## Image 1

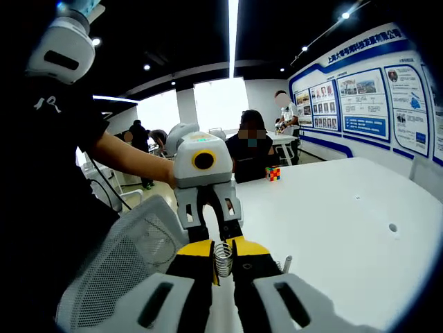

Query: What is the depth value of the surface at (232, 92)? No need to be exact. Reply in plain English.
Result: As far as I can tell, the surface at (232, 92) is 4234 mm from the camera.
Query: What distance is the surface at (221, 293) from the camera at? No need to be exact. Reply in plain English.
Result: The surface at (221, 293) appears at a camera distance of 206 mm.
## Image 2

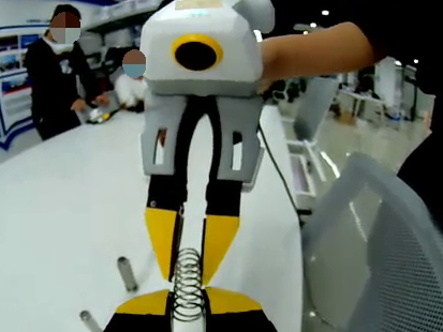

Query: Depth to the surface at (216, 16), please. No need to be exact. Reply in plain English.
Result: Relative to the camera, the surface at (216, 16) sits at a depth of 96 mm.
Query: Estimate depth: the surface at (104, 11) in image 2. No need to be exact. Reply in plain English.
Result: The surface at (104, 11) in image 2 appears at a camera distance of 2044 mm.
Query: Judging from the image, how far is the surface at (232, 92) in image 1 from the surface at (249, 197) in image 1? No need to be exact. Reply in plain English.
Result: Going straight from the surface at (232, 92) in image 1 to the surface at (249, 197) in image 1 covers 4530 mm.
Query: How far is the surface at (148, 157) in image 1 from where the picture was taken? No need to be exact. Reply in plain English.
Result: The distance between the camera and the surface at (148, 157) in image 1 comes out to 285 mm.
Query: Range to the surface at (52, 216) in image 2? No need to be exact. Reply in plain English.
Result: The surface at (52, 216) in image 2 is at a depth of 368 mm.
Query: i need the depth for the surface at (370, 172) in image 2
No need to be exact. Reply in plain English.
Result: The surface at (370, 172) in image 2 sits 272 mm from the camera.
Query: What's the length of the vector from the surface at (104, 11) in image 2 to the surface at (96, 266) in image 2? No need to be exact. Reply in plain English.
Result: The distance from the surface at (104, 11) in image 2 to the surface at (96, 266) in image 2 is 2974 mm.
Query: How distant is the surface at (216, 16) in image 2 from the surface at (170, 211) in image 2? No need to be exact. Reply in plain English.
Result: The surface at (216, 16) in image 2 lies at a distance from the surface at (170, 211) in image 2 of about 112 mm.
